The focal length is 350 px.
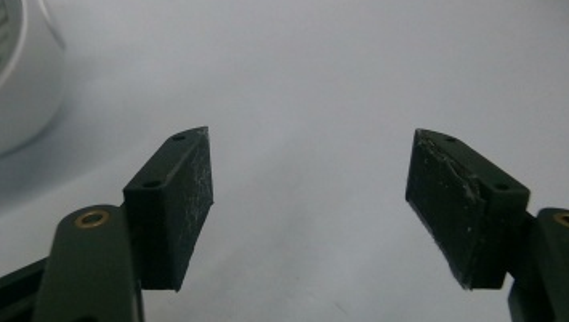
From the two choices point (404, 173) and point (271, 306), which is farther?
point (404, 173)

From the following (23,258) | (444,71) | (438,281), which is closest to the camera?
(23,258)

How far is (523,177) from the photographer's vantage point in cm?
21.1

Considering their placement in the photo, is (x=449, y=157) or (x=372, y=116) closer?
(x=449, y=157)

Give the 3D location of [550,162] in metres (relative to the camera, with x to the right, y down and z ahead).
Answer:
(0.172, 0.001, 0.221)

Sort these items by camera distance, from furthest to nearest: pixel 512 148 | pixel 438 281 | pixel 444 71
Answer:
pixel 444 71 → pixel 512 148 → pixel 438 281

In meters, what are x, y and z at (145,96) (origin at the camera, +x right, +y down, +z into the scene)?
(-0.074, -0.034, 0.187)

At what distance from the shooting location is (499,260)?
7.8 cm

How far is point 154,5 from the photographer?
0.728ft

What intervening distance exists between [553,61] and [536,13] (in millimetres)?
59

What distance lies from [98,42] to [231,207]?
0.12 meters

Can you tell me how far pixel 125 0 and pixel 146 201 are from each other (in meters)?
0.19

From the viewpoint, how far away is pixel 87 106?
17.7cm

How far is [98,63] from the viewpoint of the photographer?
0.19 meters

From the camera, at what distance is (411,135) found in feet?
0.69

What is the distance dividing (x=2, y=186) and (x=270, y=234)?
0.12 m

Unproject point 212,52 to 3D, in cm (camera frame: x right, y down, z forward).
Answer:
(-4.4, -6.6, 21.2)

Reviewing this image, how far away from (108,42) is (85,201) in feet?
0.32

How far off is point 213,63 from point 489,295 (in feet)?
0.63

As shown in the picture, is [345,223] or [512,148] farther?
[512,148]

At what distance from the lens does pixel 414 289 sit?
16.3 centimetres

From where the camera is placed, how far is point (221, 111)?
19.2 cm

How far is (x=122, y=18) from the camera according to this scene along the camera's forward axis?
0.692ft
